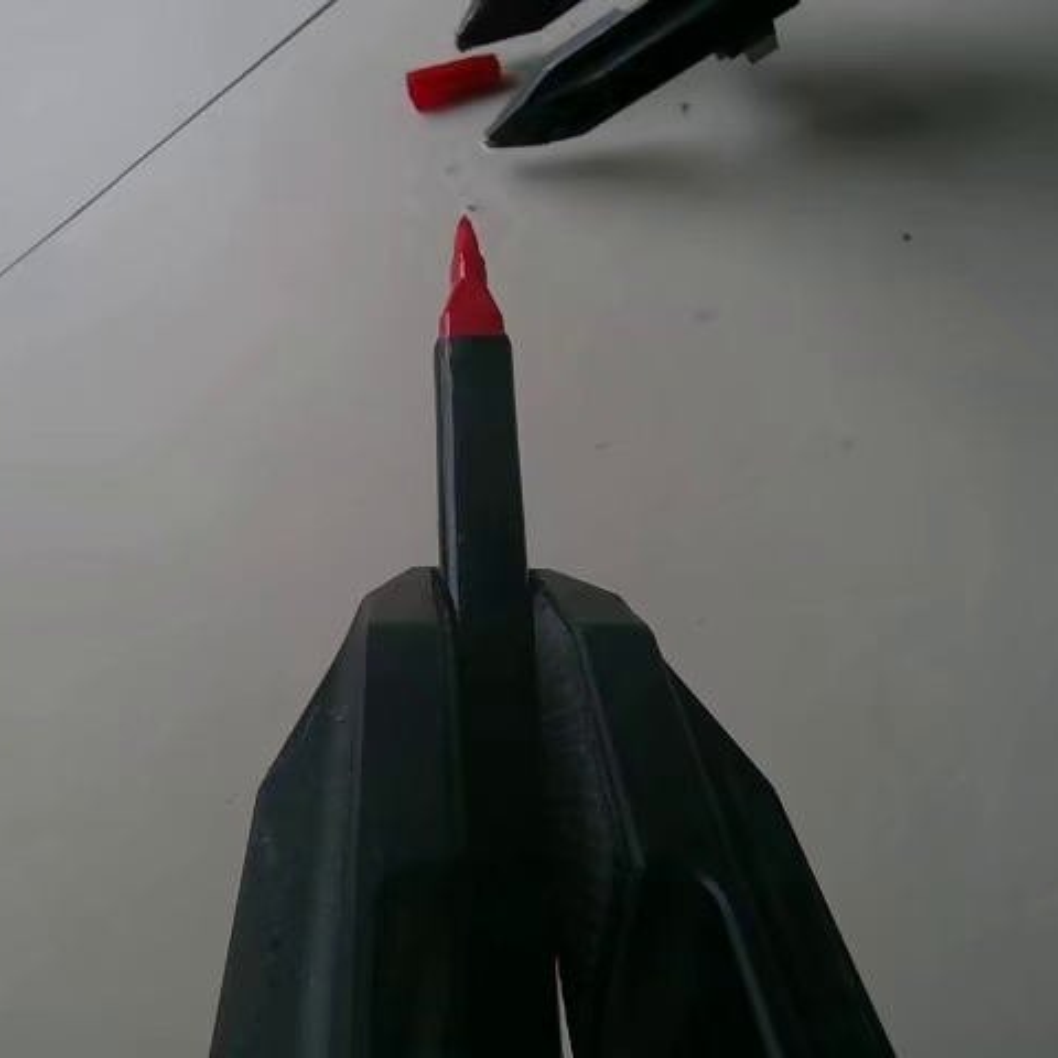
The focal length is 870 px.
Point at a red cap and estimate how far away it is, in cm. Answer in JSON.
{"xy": [441, 87], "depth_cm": 27.7}
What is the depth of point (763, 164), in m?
0.25
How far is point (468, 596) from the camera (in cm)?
8.7
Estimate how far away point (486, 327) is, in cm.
10.5
